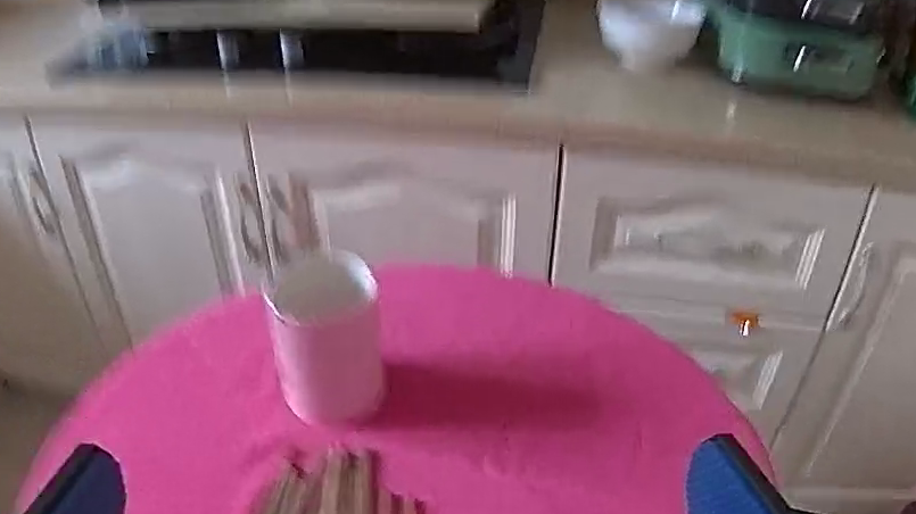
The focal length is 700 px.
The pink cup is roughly 8 centimetres across.
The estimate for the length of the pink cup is 13 centimetres.
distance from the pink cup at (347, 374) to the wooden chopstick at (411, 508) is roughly 11 centimetres
